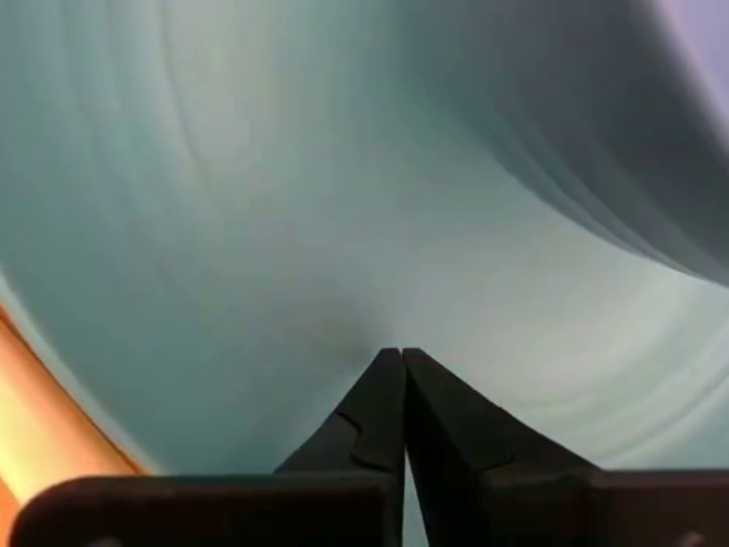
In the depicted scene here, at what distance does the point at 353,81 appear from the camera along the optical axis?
0.380ft

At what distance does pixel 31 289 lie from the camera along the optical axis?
95 mm

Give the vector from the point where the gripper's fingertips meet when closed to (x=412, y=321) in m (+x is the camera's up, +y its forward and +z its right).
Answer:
(0.008, 0.019, 0.006)

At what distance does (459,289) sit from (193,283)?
0.223 ft

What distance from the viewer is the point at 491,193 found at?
134mm

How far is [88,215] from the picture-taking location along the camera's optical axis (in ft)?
0.325

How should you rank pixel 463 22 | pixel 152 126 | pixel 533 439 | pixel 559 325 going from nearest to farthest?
1. pixel 533 439
2. pixel 152 126
3. pixel 463 22
4. pixel 559 325

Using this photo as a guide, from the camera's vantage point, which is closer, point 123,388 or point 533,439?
point 533,439

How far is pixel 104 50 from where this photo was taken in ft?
0.315

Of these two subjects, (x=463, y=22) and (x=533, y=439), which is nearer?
(x=533, y=439)

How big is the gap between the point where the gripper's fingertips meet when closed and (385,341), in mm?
17

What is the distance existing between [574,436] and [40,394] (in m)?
0.143

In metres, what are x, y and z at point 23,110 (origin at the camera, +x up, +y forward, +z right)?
(0.031, 0.091, -0.065)

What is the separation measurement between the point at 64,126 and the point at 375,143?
6.7 centimetres

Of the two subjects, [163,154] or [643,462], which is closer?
[163,154]

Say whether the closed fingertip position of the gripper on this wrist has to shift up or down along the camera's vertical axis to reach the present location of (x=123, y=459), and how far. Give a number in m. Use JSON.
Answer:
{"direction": "down", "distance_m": 0.021}

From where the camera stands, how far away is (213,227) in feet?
0.358

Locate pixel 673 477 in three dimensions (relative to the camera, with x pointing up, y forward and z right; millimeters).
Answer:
(-15, 36, 22)

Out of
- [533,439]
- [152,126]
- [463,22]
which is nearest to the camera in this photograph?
[533,439]

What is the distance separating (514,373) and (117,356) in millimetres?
103

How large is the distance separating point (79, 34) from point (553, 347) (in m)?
0.140

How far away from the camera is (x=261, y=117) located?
0.109 metres

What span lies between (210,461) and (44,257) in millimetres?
57

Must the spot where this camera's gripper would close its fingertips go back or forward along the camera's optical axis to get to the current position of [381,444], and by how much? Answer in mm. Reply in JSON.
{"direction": "back", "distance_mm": 44}

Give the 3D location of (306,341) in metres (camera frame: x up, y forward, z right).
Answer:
(-0.017, 0.120, -0.014)

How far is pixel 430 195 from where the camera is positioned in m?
0.127

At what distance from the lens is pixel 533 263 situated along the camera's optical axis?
5.52 inches
